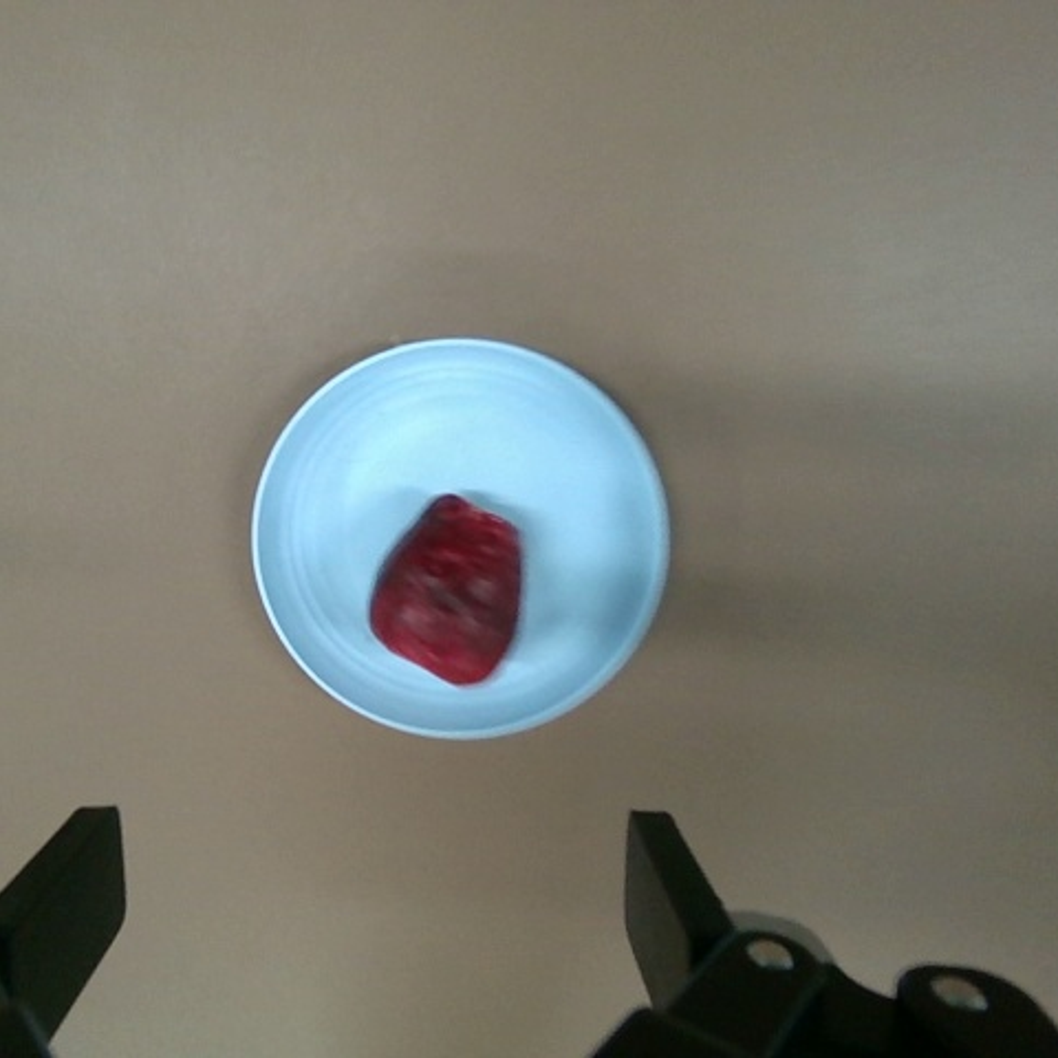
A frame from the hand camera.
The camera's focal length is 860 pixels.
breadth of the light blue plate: 20 centimetres
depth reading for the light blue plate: 41 centimetres
